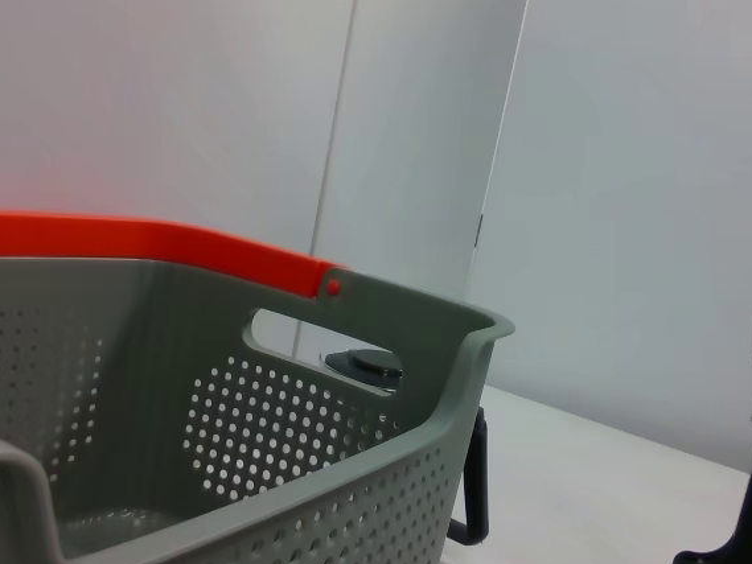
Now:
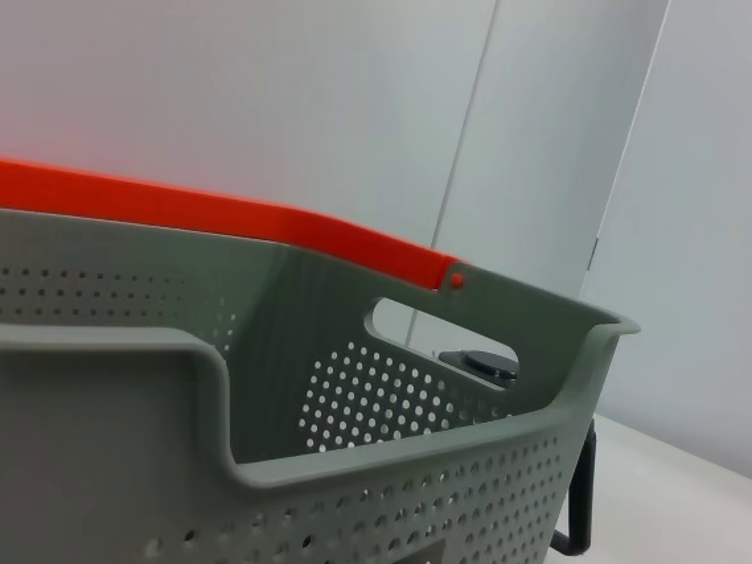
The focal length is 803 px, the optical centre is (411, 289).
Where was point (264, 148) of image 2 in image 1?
[119, 160]
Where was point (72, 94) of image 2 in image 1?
out of view
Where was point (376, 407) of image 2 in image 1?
[262, 421]
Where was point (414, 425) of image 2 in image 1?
[303, 437]
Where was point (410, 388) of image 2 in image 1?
[296, 400]
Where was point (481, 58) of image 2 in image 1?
[347, 47]
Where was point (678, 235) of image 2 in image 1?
[558, 207]
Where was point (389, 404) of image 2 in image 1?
[275, 418]
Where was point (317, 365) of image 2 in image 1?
[198, 383]
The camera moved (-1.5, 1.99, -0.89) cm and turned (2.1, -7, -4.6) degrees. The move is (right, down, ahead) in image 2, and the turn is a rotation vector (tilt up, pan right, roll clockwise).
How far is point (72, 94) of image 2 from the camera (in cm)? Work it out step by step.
Same point in image 1: out of view, so can't triangulate
Depth by eye ≈ 41.1 cm
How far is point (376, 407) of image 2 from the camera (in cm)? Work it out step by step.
Same point in image 1: (262, 421)
Lens distortion: small
Corrected for the turn = (262, 421) rotated by (-2.1, 7, 4.6) degrees = (350, 441)
Shift in y = 441 - 407 = 34 px
Pixels from centre = 441 - 289 = 152 px
Depth = (focal length × move down - pixels from centre × move ahead) / shift = (803 × 1.99 - 152 × (-0.89)) / 34 = (1597.97 - (-135.28)) / 34 = 1733.25 / 34 = 51.0 cm
